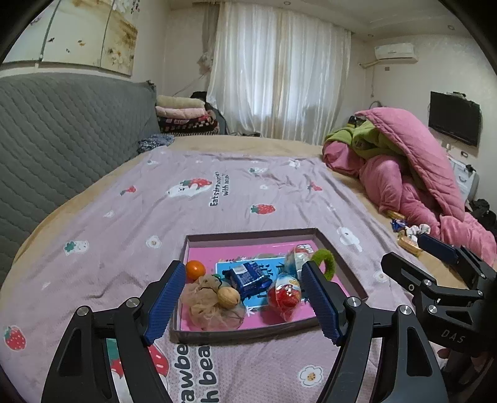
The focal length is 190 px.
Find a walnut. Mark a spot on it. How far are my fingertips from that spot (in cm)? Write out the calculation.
Where the fingertips would meet: at (245, 262), depth ≈ 13.1 cm
Walnut: at (229, 297), depth ≈ 25.6 cm
Forward = object depth − fingertip depth = 25.6 − 13.1 = 12.5 cm
Right of the fingertips ≈ -2.3 cm
Down from the fingertips ≈ 8.6 cm
Distance = √(forward² + right² + down²) = √(12.5² + (-2.3)² + 8.6²) = 15.3 cm
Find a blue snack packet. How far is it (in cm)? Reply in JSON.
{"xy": [248, 276], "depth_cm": 30.4}
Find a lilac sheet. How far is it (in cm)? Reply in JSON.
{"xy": [186, 217], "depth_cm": 49.6}
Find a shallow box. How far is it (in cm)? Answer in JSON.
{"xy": [248, 237], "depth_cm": 42.2}
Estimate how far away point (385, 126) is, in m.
0.573
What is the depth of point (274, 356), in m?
0.205
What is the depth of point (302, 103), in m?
2.490
